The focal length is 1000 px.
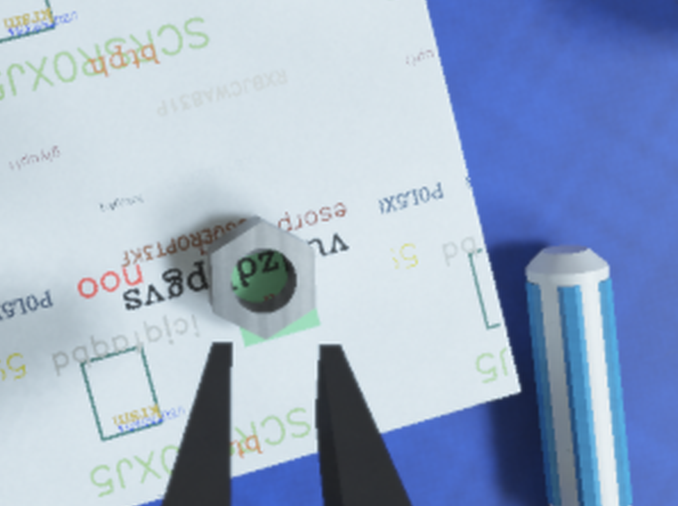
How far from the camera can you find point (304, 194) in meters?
0.163

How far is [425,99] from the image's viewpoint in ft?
0.540

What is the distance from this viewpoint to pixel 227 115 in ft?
0.519

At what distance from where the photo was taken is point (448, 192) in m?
0.168

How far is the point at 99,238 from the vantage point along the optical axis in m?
0.157

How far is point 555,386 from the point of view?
0.617ft

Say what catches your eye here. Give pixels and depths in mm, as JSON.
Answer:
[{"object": "box", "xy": [97, 190], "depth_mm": 156}, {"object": "screwdriver", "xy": [583, 443], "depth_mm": 187}, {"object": "nut", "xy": [277, 306], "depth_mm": 159}]
